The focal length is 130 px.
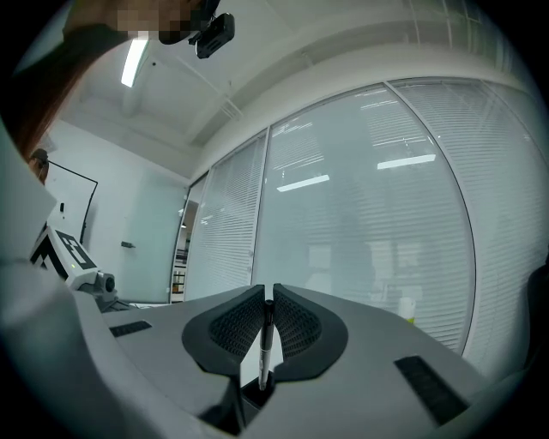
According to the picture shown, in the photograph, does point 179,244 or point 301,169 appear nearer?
point 301,169

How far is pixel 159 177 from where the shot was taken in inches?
72.83

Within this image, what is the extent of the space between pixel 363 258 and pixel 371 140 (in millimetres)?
606

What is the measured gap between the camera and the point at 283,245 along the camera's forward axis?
68.0 centimetres

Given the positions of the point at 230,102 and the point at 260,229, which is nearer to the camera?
the point at 260,229

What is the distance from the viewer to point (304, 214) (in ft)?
2.154

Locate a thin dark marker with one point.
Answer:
(265, 343)

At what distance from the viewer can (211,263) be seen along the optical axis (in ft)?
3.401

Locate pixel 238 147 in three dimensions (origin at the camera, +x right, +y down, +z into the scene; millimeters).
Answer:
(-430, -842, 1400)

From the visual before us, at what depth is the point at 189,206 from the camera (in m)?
2.178

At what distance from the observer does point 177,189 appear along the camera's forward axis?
6.920ft

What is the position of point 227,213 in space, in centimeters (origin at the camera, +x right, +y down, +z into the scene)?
(-41.8, -4.9, 110.4)

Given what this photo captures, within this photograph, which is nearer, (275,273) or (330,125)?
(275,273)

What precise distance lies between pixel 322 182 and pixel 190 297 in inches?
64.12

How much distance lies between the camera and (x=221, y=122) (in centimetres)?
214.8

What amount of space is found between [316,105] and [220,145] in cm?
160.0

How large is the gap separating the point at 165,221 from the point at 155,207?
0.306 metres

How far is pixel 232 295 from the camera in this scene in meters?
0.085
